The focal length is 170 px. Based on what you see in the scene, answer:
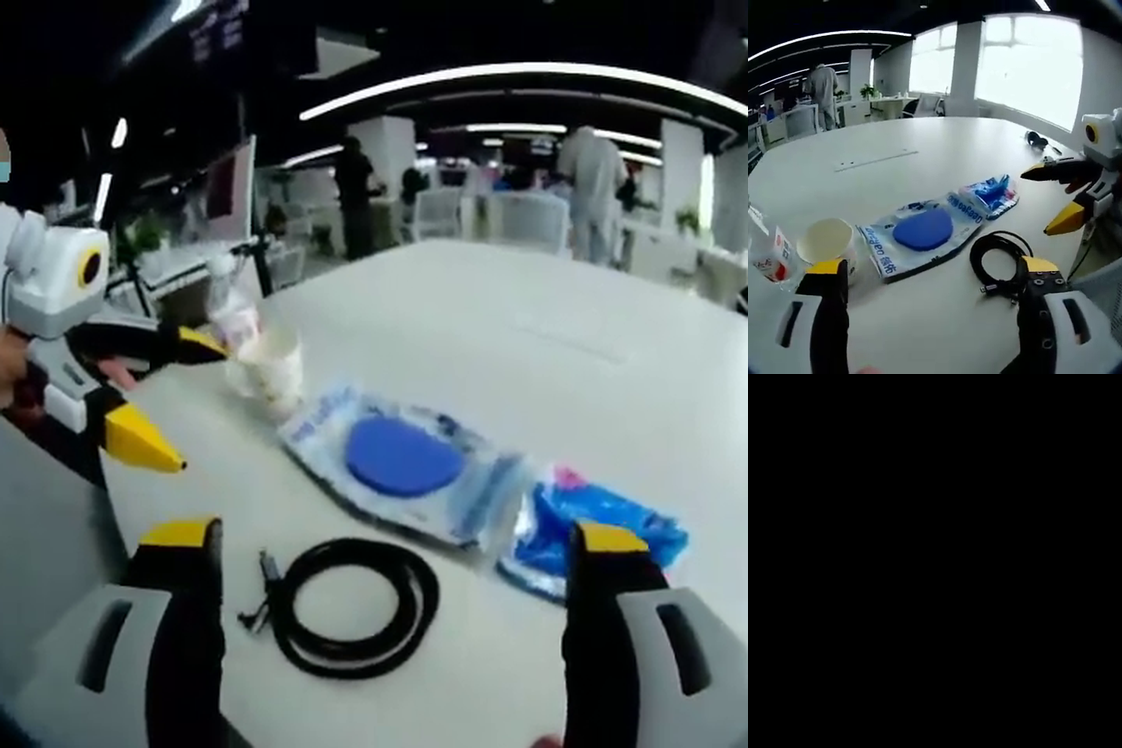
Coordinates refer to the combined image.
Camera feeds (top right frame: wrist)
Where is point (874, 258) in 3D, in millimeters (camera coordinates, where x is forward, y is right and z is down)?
(203, -84, 99)

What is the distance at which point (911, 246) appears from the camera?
0.241m

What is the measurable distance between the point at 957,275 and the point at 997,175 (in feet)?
1.176

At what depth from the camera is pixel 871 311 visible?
15.1 cm

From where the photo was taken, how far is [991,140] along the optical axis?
0.820m

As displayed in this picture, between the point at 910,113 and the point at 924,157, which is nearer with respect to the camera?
the point at 924,157

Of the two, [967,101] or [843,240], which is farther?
[967,101]

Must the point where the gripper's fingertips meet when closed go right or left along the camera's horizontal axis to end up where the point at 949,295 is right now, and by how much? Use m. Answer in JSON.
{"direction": "right", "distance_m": 0.030}

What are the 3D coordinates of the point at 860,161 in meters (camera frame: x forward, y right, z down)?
(0.485, -0.236, -0.085)

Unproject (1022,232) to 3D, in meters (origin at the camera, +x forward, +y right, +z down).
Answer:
(0.293, 0.177, 0.091)

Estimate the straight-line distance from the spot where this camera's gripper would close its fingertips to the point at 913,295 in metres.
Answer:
0.108

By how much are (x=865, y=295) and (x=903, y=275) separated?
6.3cm

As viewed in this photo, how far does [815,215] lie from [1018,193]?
1.637 feet

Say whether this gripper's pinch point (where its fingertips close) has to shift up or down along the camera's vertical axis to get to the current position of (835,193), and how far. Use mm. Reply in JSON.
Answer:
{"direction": "up", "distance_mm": 41}

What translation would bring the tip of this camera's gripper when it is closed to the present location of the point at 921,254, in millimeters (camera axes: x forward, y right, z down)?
(111, -12, 47)

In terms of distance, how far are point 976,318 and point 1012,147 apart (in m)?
0.793

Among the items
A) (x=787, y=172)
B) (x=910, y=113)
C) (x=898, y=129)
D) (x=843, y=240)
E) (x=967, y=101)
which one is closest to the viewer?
(x=843, y=240)

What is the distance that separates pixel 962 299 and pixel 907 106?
2.842 metres

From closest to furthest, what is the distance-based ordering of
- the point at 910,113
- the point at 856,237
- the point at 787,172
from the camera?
the point at 856,237 → the point at 787,172 → the point at 910,113

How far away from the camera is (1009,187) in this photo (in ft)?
1.304

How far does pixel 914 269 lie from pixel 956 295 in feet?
0.234

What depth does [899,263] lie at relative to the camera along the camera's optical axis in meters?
0.211

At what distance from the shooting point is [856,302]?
15.8 centimetres

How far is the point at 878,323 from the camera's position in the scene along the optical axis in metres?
0.140

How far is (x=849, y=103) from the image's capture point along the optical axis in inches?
95.04

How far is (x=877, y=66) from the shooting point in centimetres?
504.8
